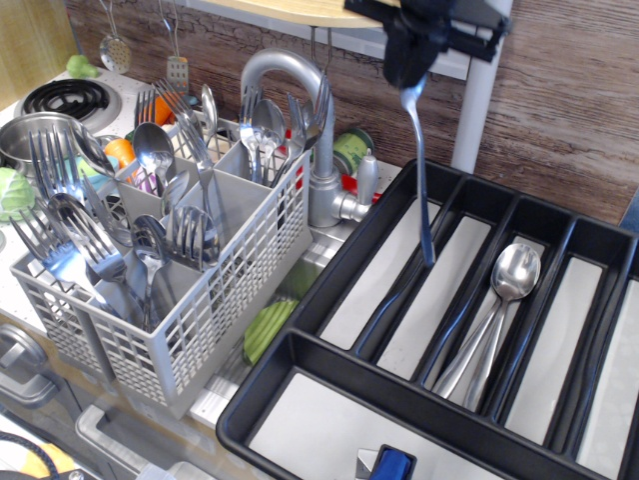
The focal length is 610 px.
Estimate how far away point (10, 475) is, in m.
0.252
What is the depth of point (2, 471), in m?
0.253
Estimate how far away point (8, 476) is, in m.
0.252
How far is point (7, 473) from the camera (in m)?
0.253
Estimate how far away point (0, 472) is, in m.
0.253
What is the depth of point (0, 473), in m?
0.253
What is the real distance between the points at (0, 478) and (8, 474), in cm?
0.3
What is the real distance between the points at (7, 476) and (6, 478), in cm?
0.1
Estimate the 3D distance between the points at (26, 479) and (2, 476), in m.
0.010
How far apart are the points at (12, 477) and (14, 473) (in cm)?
0.2
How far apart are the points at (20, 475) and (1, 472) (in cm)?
0.8
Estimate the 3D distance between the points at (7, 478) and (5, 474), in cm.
0.2
